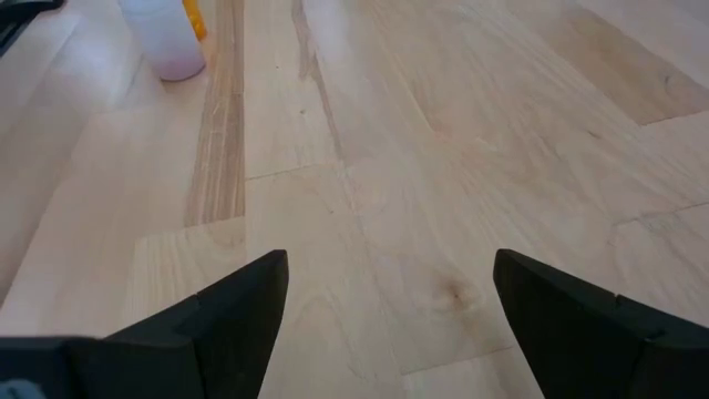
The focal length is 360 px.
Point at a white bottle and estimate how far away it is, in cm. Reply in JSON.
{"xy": [156, 17], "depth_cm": 20.1}
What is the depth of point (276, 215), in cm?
15.2
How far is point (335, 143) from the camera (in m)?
0.177
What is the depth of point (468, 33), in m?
0.233
